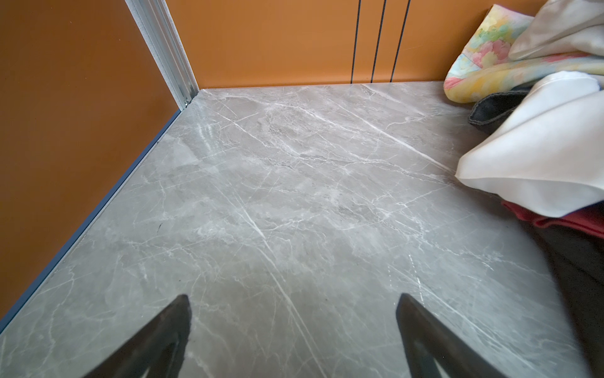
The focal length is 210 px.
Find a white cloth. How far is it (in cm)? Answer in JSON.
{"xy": [538, 163], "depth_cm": 13.8}
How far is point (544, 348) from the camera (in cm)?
13.3
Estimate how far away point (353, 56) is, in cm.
38.3
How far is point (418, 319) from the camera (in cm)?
8.0
